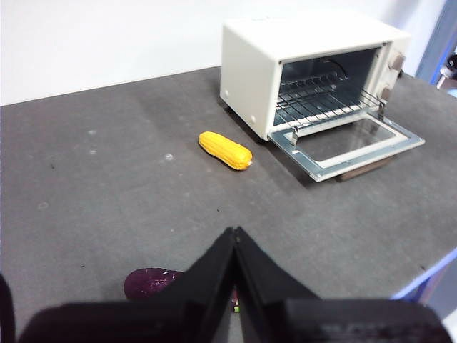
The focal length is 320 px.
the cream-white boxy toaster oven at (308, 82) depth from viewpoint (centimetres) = 82
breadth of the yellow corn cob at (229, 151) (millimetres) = 42
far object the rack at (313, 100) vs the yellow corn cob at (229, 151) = rack
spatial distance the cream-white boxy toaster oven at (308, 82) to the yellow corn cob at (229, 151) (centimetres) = 34
